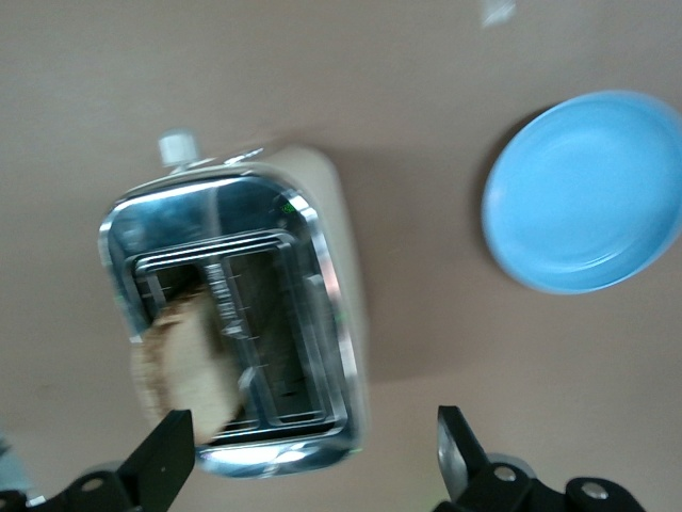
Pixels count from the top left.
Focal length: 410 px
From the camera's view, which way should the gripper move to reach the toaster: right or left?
left
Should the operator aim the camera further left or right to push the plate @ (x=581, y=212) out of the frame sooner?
left
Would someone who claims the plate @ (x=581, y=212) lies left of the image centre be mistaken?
yes
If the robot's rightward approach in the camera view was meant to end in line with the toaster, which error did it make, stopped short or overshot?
overshot
